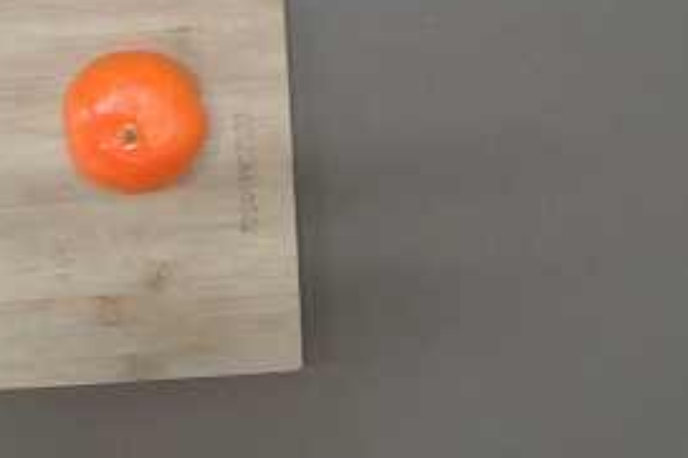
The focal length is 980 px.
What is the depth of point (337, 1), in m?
0.549
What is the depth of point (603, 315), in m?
0.584
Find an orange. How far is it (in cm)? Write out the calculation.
Pixel: (135, 120)
Edges: (135, 51), (135, 191)
Size in pixels = 191 - 51 = 140 px
True size ≈ 7.2 cm
Depth = focal length × true size / size in pixels = 980 × 7.2 / 140 = 50.4 cm
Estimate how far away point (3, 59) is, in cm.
53.9
